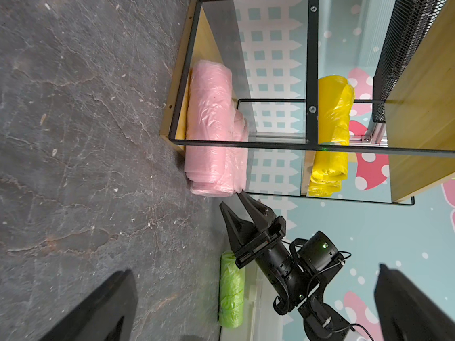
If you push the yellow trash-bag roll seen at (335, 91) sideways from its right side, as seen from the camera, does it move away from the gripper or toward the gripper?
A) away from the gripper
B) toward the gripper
B
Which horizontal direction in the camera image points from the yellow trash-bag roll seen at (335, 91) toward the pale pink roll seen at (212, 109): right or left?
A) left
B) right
A
